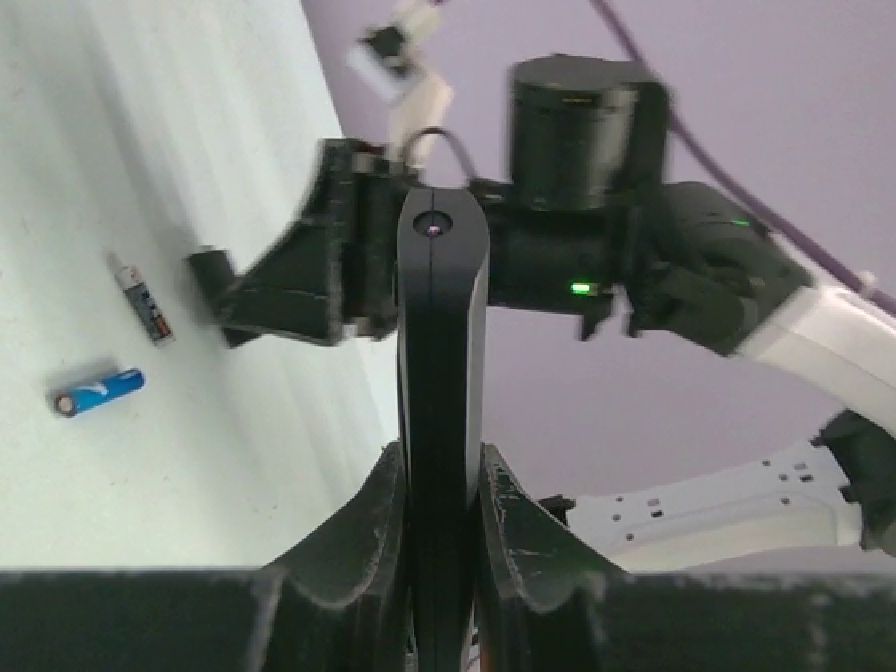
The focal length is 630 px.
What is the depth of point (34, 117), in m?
0.283
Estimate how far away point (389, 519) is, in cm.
10.0
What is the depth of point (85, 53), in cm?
33.0
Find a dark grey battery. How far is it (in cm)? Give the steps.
Location: (130, 280)
Edges: (123, 267), (165, 342)
Size in pixels = √((165 − 123)² + (342 − 267)²) = 86 px
Actual size ≈ 4.1 cm
Depth = focal length × actual size ÷ size in pixels = 630 × 4.1 ÷ 86 = 30.0 cm
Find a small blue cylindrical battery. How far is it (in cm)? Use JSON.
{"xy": [76, 400], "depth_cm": 24.9}
